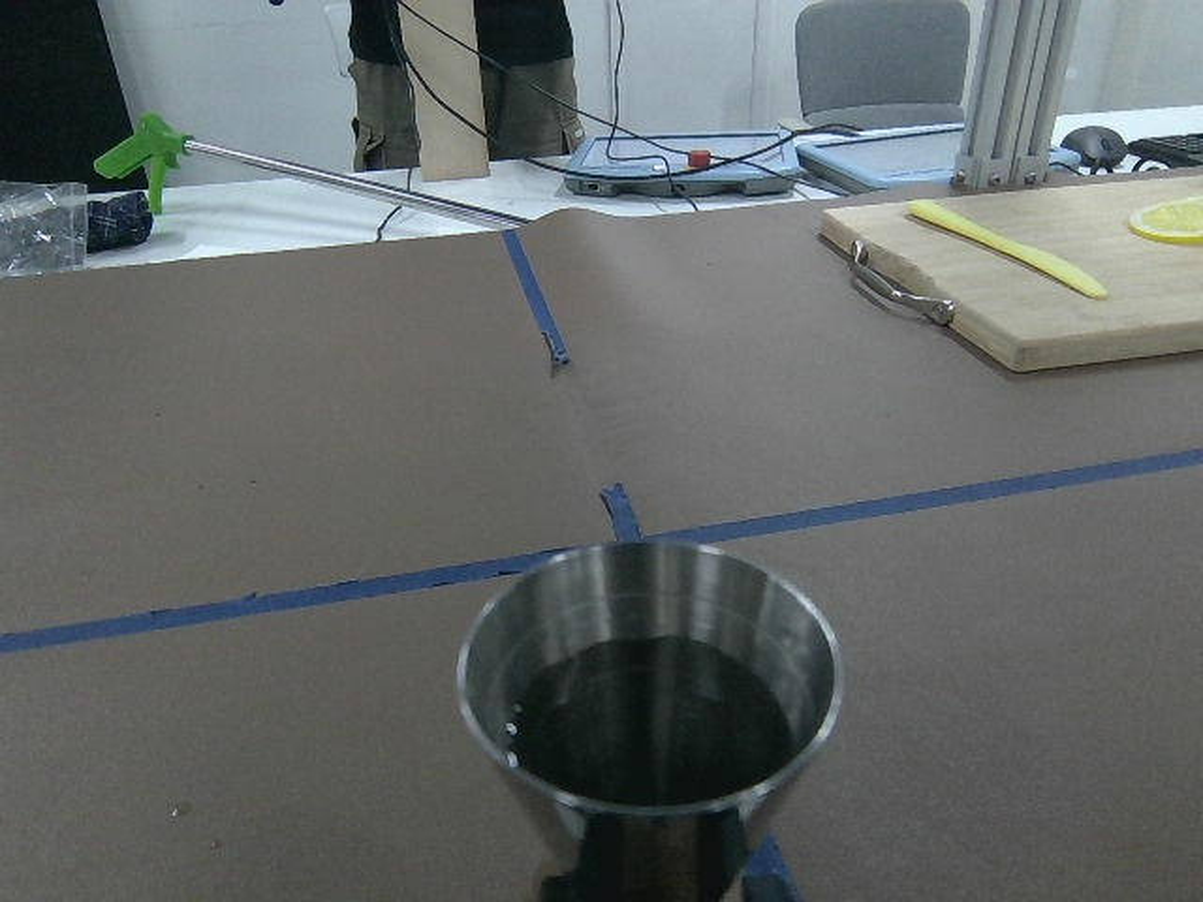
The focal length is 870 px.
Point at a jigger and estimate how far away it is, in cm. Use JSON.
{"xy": [649, 686], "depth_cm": 18.9}
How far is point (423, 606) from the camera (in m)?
0.298
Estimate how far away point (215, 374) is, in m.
0.460
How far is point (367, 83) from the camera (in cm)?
146.3
